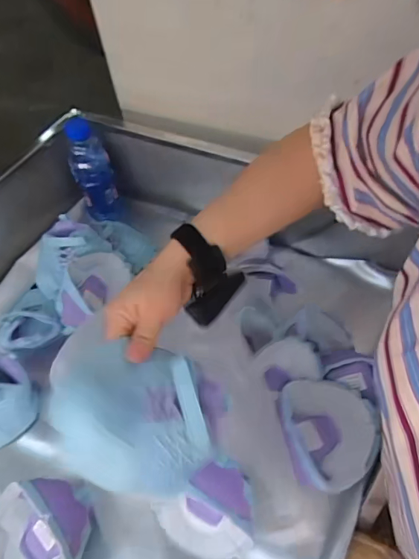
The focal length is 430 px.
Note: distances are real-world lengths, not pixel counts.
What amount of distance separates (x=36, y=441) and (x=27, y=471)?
0.135 feet

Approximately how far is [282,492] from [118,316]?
28.3cm

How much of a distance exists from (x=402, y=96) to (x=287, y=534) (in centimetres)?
45.3

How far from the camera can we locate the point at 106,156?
32.48 inches

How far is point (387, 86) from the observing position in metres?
0.355

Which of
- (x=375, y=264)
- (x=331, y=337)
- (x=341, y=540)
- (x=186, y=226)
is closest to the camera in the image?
(x=186, y=226)

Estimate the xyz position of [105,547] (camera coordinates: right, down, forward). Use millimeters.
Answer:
(-134, 345, 551)

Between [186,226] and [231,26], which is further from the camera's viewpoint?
[231,26]

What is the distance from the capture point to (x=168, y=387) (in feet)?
1.219

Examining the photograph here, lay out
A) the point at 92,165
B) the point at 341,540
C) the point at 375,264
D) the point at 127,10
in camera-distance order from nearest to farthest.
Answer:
the point at 341,540, the point at 127,10, the point at 375,264, the point at 92,165

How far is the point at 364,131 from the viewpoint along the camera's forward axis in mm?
365

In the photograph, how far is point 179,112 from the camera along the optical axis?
29.74 inches

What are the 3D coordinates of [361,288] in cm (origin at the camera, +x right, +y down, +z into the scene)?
(25.7, 1.6, 71.5)

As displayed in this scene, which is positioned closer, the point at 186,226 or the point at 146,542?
the point at 186,226

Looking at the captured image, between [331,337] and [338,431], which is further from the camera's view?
[331,337]

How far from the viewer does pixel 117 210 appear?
0.890 meters

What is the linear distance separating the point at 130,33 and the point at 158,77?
0.296 ft

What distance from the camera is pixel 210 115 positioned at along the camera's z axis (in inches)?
29.26

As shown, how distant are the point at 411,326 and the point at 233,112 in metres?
0.564

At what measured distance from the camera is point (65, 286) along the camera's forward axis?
69.2 cm

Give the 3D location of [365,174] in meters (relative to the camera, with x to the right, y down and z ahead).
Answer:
(0.132, -0.089, 0.361)

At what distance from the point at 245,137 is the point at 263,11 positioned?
0.640 feet

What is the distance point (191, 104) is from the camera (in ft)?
2.408
